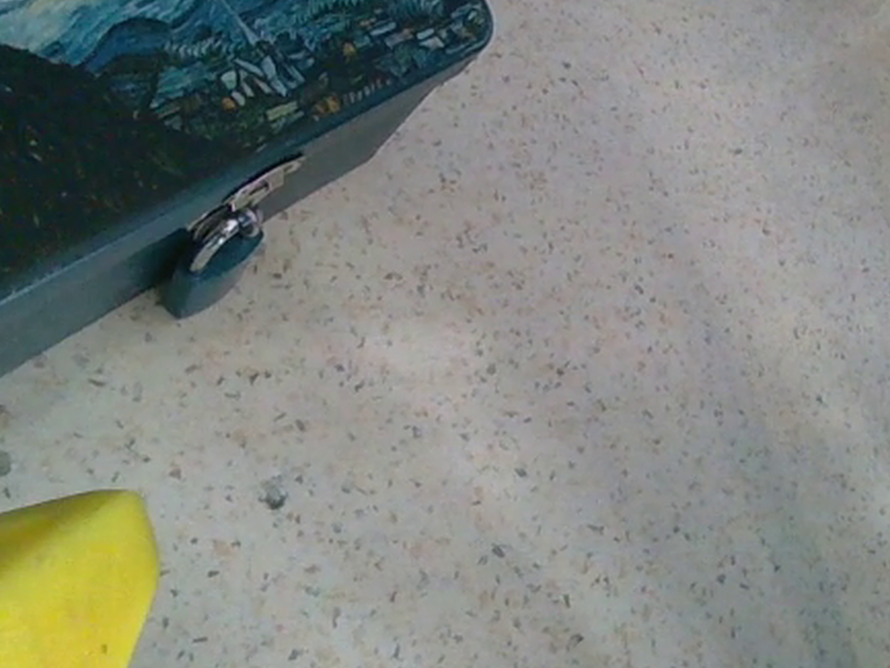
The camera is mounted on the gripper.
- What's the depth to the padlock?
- 0.202 meters.
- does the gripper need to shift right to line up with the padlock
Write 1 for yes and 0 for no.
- 0
